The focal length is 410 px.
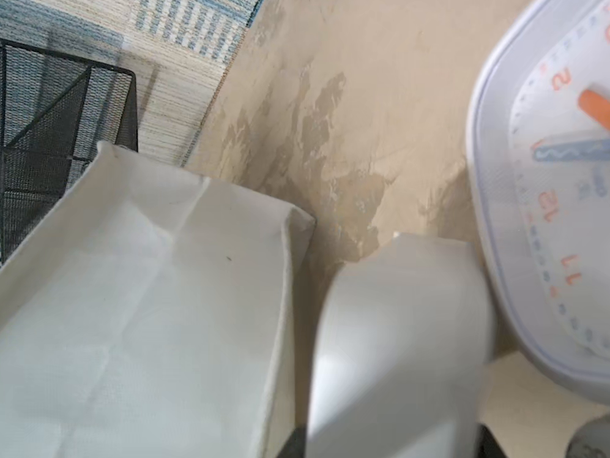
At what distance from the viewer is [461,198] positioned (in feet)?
0.53

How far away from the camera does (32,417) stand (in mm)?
179

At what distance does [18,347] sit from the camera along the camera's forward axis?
200 millimetres

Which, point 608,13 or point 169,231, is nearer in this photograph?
point 608,13

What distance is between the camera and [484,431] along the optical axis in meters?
0.08

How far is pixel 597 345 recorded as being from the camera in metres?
0.08

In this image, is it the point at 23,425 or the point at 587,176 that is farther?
the point at 23,425

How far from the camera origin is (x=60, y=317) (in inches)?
8.16

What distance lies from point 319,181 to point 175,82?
0.38 m

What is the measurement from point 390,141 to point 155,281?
130mm

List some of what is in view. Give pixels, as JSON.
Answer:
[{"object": "white block", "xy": [400, 313]}]

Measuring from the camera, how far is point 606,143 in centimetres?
8.1

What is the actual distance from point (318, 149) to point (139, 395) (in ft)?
0.55

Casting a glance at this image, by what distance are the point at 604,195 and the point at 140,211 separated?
0.23m

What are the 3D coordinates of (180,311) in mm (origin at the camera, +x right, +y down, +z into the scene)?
(-54, 35, 203)

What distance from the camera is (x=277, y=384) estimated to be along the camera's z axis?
180 millimetres

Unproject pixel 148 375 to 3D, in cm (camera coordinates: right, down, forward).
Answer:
(-6.0, 5.5, 18.5)

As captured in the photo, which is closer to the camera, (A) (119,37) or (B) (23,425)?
(B) (23,425)
